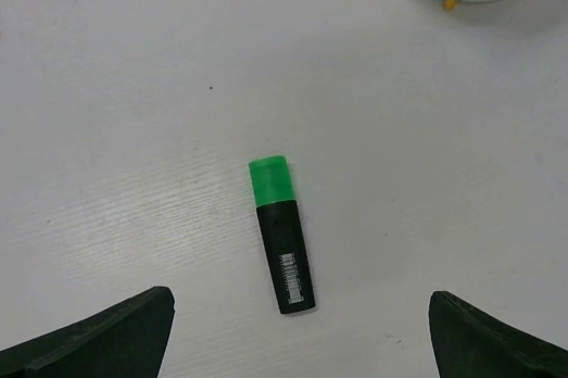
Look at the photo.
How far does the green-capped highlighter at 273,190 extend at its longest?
Approx. 10.3cm
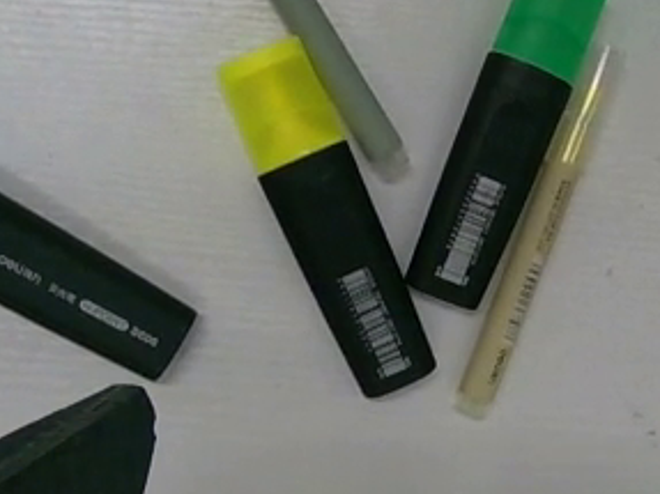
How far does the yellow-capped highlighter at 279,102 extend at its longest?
Approx. 10.3cm
